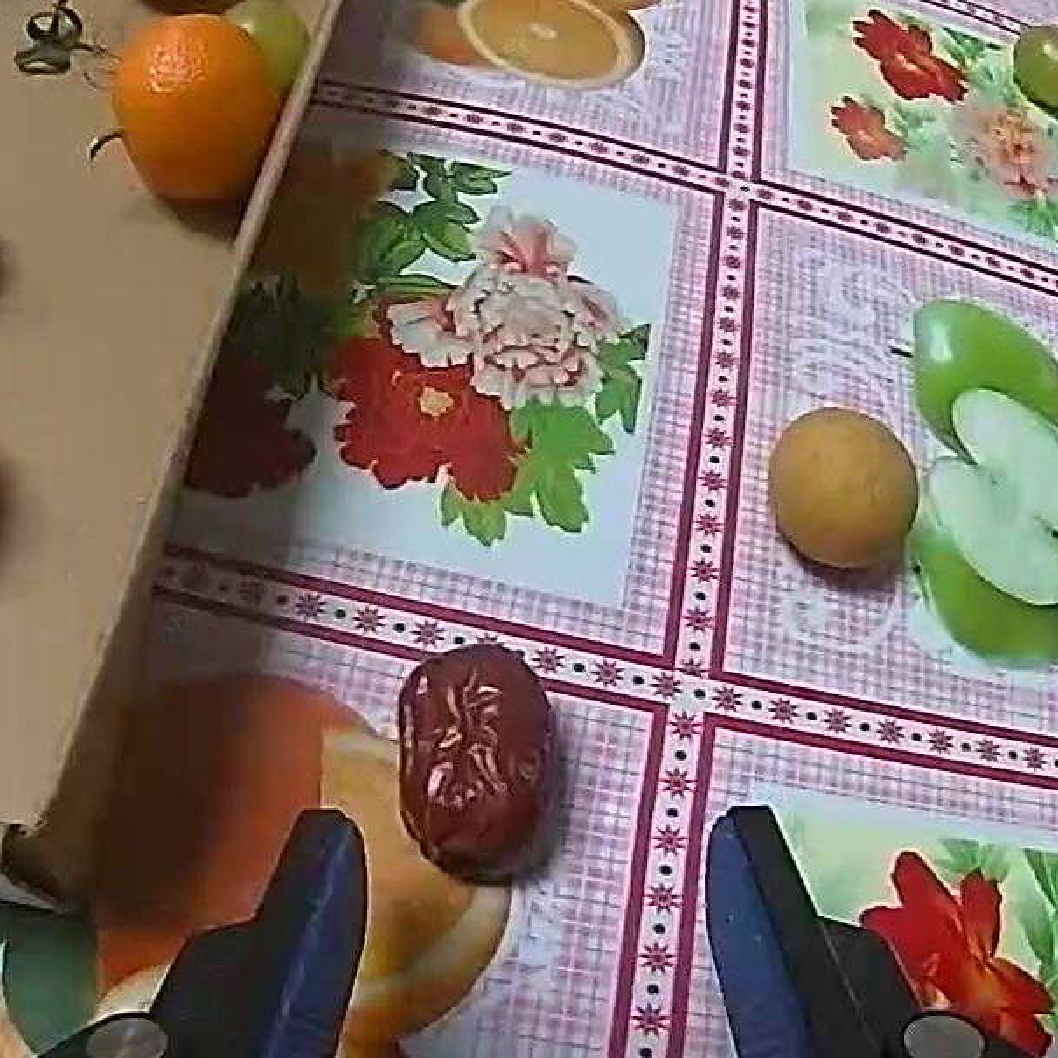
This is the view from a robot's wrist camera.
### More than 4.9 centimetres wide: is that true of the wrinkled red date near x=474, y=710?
No.

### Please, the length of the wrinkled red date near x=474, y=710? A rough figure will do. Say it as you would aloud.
Three centimetres.

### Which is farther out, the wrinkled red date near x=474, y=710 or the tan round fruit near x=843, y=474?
The tan round fruit.

